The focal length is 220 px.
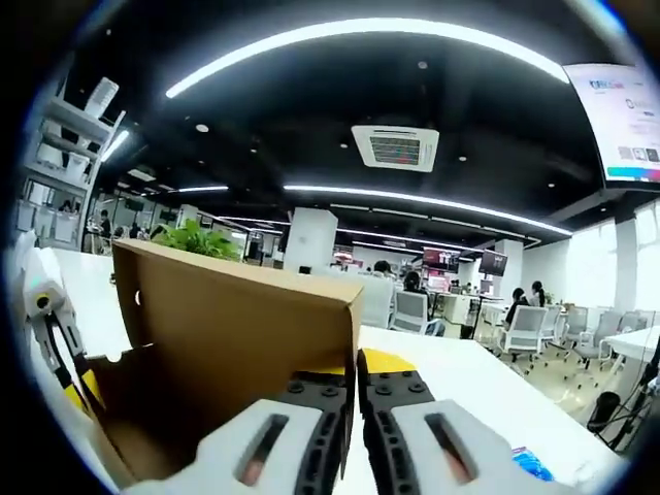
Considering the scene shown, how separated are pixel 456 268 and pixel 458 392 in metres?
3.14

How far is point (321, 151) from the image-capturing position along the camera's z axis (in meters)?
2.96

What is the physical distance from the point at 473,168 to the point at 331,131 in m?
2.03

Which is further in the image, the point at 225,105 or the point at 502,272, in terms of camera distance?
the point at 502,272

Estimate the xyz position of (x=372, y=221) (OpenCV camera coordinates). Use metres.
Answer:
(0.553, -0.667, 4.776)

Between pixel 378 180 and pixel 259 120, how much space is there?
7.228ft

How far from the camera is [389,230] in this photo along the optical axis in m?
4.70

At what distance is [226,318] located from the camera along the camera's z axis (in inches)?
4.88

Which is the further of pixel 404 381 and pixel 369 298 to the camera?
pixel 369 298

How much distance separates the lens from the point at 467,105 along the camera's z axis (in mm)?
1546

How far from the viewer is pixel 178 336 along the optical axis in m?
0.14

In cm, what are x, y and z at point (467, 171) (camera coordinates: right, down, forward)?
(174.4, -116.0, 267.2)

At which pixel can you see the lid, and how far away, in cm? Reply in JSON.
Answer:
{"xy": [237, 340], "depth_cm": 12.3}

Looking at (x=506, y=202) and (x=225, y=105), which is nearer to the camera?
(x=225, y=105)

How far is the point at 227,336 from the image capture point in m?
0.12

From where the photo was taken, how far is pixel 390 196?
155.19 inches

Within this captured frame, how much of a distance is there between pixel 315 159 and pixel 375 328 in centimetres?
295.7

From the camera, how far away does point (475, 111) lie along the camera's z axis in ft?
5.18
